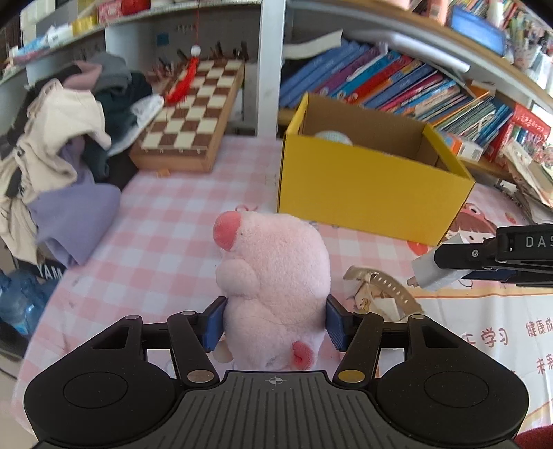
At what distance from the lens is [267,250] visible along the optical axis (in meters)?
0.131

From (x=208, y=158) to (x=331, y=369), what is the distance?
33.7 cm

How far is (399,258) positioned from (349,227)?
0.080m

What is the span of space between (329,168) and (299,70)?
14.01 inches

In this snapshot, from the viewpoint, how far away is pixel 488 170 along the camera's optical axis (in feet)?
1.630

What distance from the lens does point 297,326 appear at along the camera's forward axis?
0.404ft

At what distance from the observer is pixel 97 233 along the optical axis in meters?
0.271

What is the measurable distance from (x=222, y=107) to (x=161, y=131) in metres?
0.114

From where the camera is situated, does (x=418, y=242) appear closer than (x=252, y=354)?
No

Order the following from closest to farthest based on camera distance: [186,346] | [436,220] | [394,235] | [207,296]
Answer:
[186,346]
[207,296]
[436,220]
[394,235]

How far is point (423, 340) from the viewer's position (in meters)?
0.072

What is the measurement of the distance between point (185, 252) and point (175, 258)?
0.55 inches

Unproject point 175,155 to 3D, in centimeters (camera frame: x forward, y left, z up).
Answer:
(36.8, 16.1, 13.1)

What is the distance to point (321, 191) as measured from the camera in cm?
30.6

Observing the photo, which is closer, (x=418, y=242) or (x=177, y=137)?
(x=418, y=242)

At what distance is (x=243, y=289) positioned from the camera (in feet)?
0.415

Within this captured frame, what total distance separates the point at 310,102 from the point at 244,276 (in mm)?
400

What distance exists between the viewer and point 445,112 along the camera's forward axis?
48.5cm

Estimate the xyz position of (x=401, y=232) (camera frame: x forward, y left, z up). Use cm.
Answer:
(32.3, -16.9, 0.9)

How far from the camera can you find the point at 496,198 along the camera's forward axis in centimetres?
47.0

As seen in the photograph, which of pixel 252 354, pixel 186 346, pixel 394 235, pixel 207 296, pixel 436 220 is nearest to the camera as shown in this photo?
pixel 186 346

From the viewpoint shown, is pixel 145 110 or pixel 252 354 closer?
pixel 252 354

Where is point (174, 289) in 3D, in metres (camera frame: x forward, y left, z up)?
(0.256, 0.110, -0.054)
